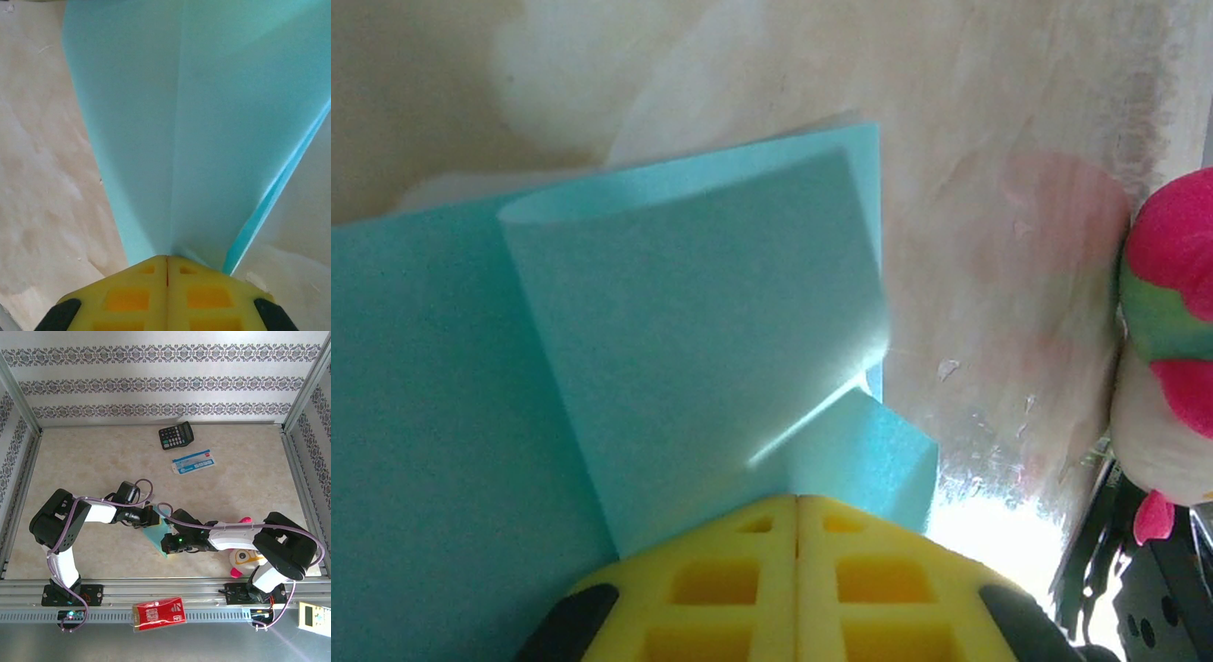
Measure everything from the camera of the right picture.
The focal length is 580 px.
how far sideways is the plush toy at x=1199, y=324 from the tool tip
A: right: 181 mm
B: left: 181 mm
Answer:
A
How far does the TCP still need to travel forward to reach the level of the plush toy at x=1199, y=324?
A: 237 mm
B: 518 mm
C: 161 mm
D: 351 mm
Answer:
C
